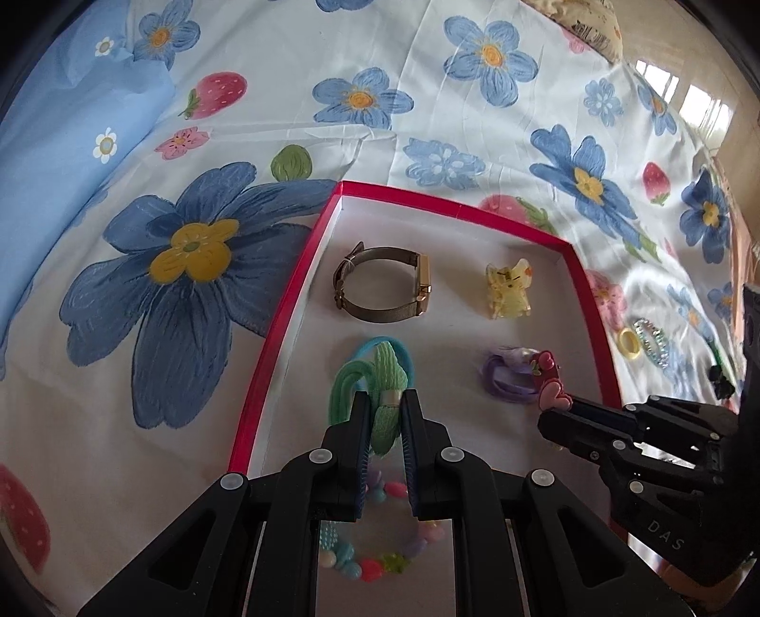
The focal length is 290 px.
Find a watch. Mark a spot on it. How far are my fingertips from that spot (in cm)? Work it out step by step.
Where the fingertips would meet: pixel (384, 401), depth ≈ 13.1 cm
Watch: pixel (378, 315), depth ≈ 17.0 cm
Ahead = object depth - fingertip depth = 17.0 - 13.1 = 3.9 cm
Right of the fingertips ≈ -0.3 cm
Down from the fingertips ≈ -4.0 cm
Total distance = √(ahead² + right² + down²) = √(3.9² + (-0.3)² + (-4.0)²) = 5.6 cm
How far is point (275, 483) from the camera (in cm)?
7.1
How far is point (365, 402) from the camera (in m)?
0.112
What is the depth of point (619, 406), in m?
0.140
